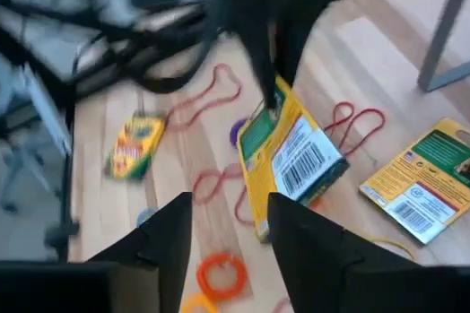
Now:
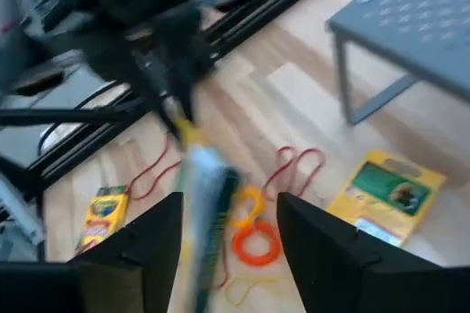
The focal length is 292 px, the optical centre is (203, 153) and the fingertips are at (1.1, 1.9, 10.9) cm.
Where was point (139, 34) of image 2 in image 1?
out of view
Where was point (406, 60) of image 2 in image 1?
out of view
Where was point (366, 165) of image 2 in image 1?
[433, 134]
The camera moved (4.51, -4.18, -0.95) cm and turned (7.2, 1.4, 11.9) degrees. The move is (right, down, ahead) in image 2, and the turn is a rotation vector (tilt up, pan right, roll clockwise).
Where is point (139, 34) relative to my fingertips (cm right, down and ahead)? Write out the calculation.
Same point in image 1: out of view, so can't triangulate
Estimated depth ≈ 17.4 cm
Right of the camera = (x - centre x) * depth / focal length = (139 - 203) * 17.4 / 292 = -3.8 cm
Down from the camera = (y - centre y) * depth / focal length = (34 - 153) * 17.4 / 292 = -7.1 cm
Offset = (right, down, depth) - fingertips = (-3.8, -7.1, 17.4) - (1.1, 1.9, 10.9) = (-4.9, -9.0, 6.5) cm
Would the fingertips close on that exact spot? no
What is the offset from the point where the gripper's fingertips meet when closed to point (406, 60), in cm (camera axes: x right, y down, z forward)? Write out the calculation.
Same point in image 1: out of view, so can't triangulate
Estimated depth ≈ 19.0 cm
Right of the camera ≈ 13.4 cm
Down from the camera ≈ -6.1 cm
Offset = (right, down, depth) - fingertips = (13.4, -6.1, 19.0) - (1.1, 1.9, 10.9) = (12.3, -8.0, 8.1) cm
Would the fingertips close on that exact spot? no
